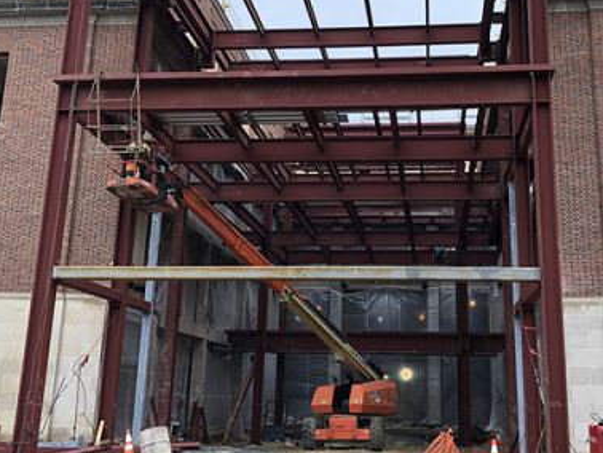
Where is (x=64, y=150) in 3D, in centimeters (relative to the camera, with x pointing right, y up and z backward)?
(-435, 141, -1444)

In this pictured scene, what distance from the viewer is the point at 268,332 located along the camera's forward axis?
1114 inches

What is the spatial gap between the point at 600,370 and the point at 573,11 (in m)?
9.08

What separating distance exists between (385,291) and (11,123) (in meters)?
22.6

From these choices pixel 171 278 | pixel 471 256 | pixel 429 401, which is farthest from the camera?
pixel 429 401

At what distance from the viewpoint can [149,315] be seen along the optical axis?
1953 centimetres

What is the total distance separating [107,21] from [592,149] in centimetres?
1320

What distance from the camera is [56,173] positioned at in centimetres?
1438

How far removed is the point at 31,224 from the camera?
20319 millimetres

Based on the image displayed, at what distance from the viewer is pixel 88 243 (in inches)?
774

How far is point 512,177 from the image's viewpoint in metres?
18.0

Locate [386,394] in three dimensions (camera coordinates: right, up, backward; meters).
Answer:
(2.69, -5.26, -24.01)

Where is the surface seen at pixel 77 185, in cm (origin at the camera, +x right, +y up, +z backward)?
(-571, 106, -2008)

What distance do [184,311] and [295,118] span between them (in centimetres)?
1154

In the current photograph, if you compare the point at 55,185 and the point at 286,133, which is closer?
the point at 55,185

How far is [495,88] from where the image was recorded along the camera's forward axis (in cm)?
1369

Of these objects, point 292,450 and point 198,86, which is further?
point 292,450

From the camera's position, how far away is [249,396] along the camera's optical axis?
35621 mm

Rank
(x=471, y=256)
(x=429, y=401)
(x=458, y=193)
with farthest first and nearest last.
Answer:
(x=429, y=401), (x=471, y=256), (x=458, y=193)

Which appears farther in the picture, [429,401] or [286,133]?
[429,401]

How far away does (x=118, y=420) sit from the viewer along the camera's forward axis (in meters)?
21.4

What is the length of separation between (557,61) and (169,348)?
40.9 feet

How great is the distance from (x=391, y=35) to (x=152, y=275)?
32.6ft
